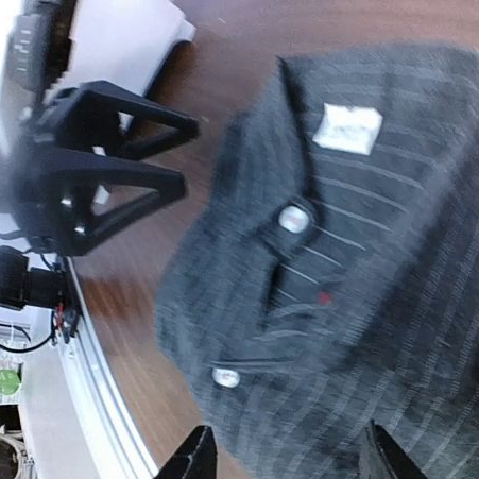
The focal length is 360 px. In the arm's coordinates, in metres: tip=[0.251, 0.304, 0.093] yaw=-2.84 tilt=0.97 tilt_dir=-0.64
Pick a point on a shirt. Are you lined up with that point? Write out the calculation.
Shirt: at (404, 255)
Going straight down, the gripper lands at: (377, 419)
Gap right in the picture ≈ 0.026 m
Gap up in the picture ≈ 0.057 m
Picture right, in the arm's axes = (cos(yaw), sin(yaw)) = (cos(-2.84), sin(-2.84)) = (-0.955, -0.297)
Picture up, in the arm's axes = (-sin(yaw), cos(yaw)) = (0.297, -0.955)
Move = gap right × picture right + gap up × picture up = 0.026 × (-0.955, -0.297) + 0.057 × (0.297, -0.955) = (-0.008, -0.062) m
Goal = tip + move = (0.251, 0.304) + (-0.008, -0.062) = (0.243, 0.242) m
Distance to move = √((-0.008)² + (-0.062)²) = 0.063 m
Lined up (within 0.02 m)? 0.063 ≥ 0.02, so no
